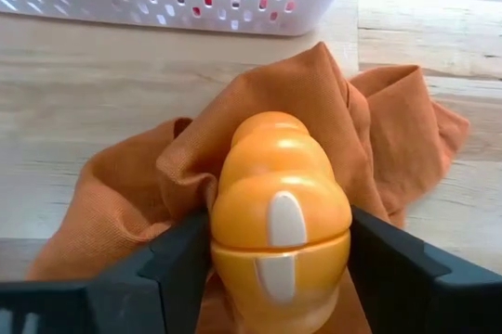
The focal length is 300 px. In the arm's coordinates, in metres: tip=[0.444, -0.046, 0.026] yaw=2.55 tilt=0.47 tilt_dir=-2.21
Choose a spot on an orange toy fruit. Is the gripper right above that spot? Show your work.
Orange toy fruit: at (280, 223)
Where the gripper would land: (281, 218)
Offset right in the image ≈ -0.004 m
Offset up in the image ≈ 0.001 m
Image right, in the arm's axes = (cos(yaw), sin(yaw)) = (cos(2.55), sin(2.55)) = (-0.830, 0.558)
Image up, in the arm's axes = (-sin(yaw), cos(yaw)) = (-0.558, -0.830)
Move = offset right * image right + offset up * image up = -0.004 * (-0.830, 0.558) + 0.001 * (-0.558, -0.830) = (0.003, -0.003) m
Goal = tip + move = (0.444, -0.046) + (0.003, -0.003) = (0.447, -0.049) m
Length of the move = sqrt(0.003^2 + (-0.003)^2) = 0.004 m
Lined up (within 0.02 m)? 0.004 < 0.02, so yes
